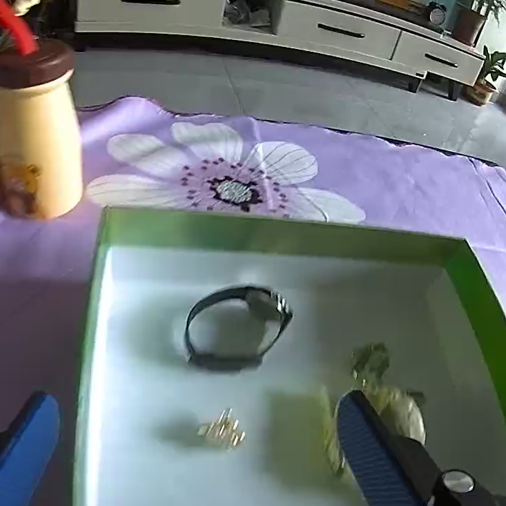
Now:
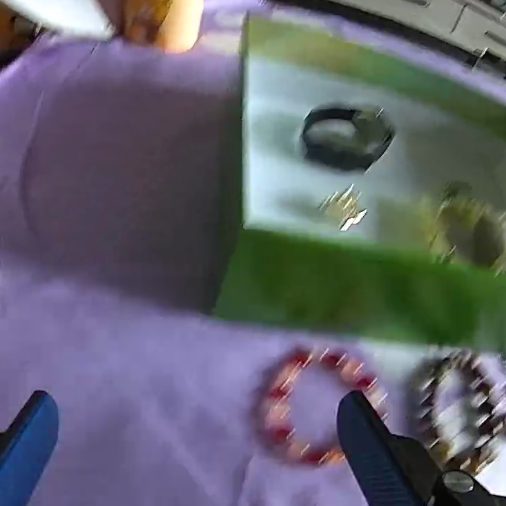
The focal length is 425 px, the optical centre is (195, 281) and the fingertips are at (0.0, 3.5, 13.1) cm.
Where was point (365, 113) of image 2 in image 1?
[259, 290]
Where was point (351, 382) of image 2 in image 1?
out of view
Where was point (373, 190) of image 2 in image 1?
[267, 381]
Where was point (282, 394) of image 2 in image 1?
out of view
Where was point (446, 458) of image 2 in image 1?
out of view
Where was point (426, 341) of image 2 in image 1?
out of view
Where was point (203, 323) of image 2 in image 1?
out of view
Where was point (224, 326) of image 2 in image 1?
out of view
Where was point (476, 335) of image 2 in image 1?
out of view
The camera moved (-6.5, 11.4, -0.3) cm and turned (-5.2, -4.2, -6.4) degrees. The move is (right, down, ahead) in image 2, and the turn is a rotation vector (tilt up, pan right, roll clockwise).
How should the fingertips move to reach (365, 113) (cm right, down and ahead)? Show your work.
Match in image 1: (259, 290)
Lens distortion: too large to triangulate
Estimated depth ~ 28.3 cm
Right of the camera ~ 12.7 cm
Down from the camera ~ -12.6 cm
Offset = (right, down, depth) - fingertips = (12.7, -12.6, 28.3) - (0.0, 3.5, 13.1) = (12.7, -16.1, 15.2) cm
Is that point where the fingertips would close? no
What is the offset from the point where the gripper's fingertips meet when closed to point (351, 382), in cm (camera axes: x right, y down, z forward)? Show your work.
Match in image 1: out of view, so can't triangulate
Estimated depth ~ 19.7 cm
Right of the camera ~ 7.7 cm
Down from the camera ~ 5.0 cm
Offset = (right, down, depth) - fingertips = (7.7, 5.0, 19.7) - (0.0, 3.5, 13.1) = (7.7, 1.5, 6.6) cm
Is that point where the fingertips would close? no
